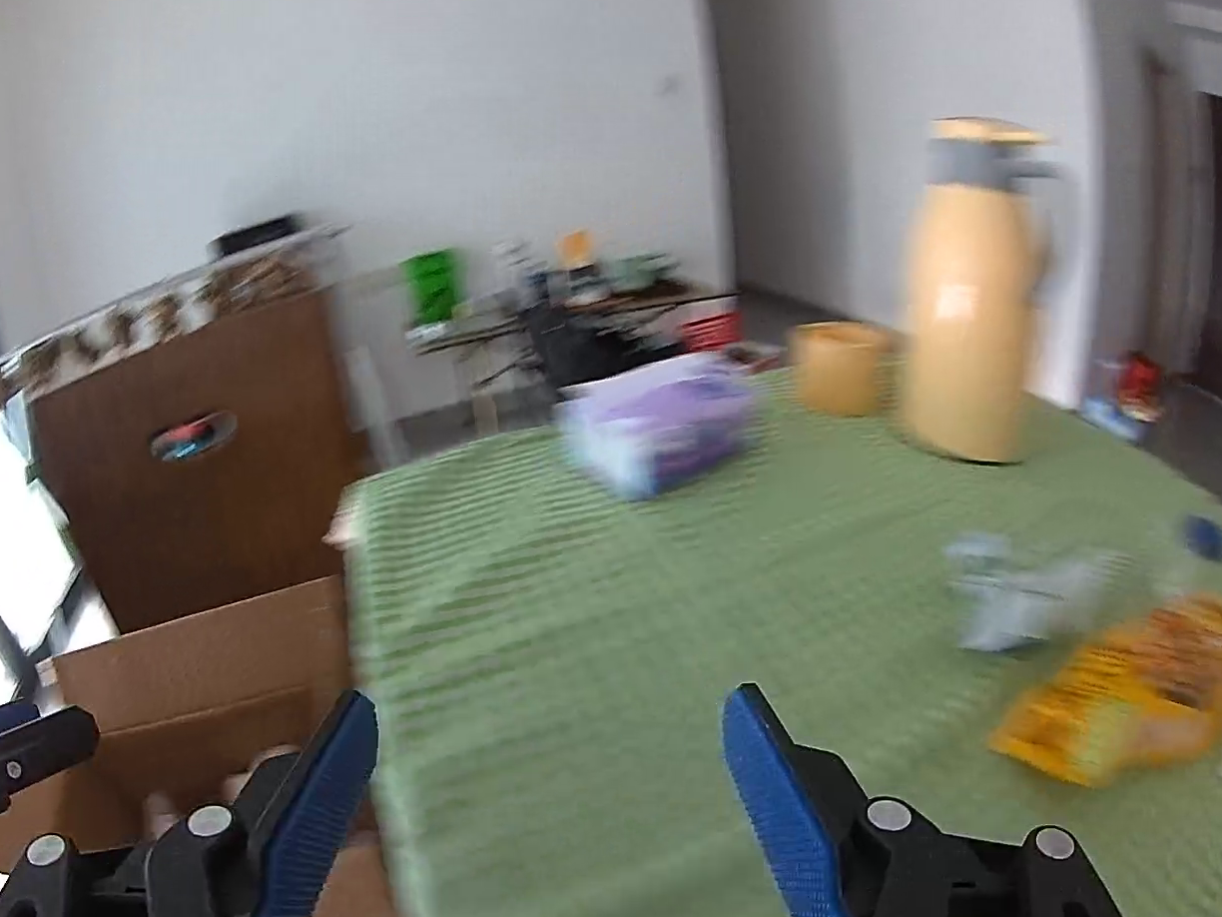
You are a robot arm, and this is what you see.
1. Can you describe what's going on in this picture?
A slightly blurry indoor view shows a table covered in a green cloth, with a yellow jug, a yellow cup, a purple and white pack and some plastic packaging on it. An open cardboard box sits to the left, and a cluttered table stands against a pale wall in the background. The dark gripper with blue pads is visible along the bottom.
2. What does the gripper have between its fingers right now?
Nothing, the gripper is open and empty.
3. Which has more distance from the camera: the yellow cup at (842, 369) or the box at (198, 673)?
yellow cup
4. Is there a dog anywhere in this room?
No, there isn't.
